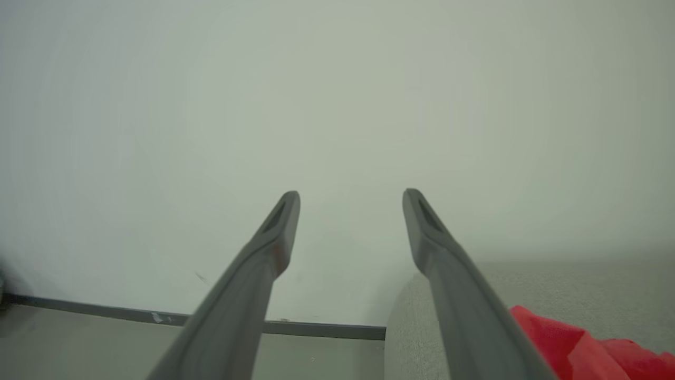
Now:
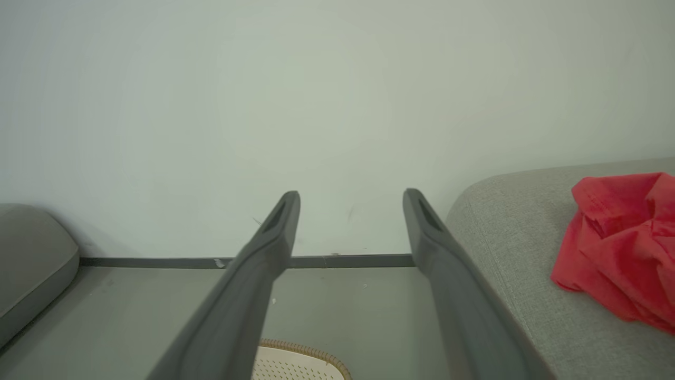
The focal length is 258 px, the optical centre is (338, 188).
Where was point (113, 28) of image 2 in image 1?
[69, 70]
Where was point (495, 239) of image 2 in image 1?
[429, 355]
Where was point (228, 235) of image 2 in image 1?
[169, 288]
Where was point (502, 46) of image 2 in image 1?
[454, 140]
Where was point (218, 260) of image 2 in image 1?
[156, 315]
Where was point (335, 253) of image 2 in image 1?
[284, 318]
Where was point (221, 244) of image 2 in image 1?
[164, 297]
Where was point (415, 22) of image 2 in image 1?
[372, 109]
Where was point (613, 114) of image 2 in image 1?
[558, 211]
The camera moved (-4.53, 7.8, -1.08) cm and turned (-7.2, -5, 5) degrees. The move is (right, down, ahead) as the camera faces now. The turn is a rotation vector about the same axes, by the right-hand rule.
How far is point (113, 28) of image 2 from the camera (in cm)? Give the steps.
In image 1: (69, 70)
Lens distortion: too large to triangulate
Depth ≈ 48.0 cm
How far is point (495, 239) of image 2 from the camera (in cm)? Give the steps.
In image 1: (429, 355)
Lens distortion: small
Without the rotation = (429, 355) rotated by (7.2, 5, -5) degrees = (461, 308)
Disparity in y = 308 − 239 = 69 px
Pixels from centre = 308 − 188 = 120 px
Depth = (focal length × move down − pixels from centre × move ahead) ÷ disparity = (258 × 7.8 − 120 × (-1.08)) ÷ 69 = (2012.4 − (-129.6)) ÷ 69 = 2142 ÷ 69 = 31.0 cm
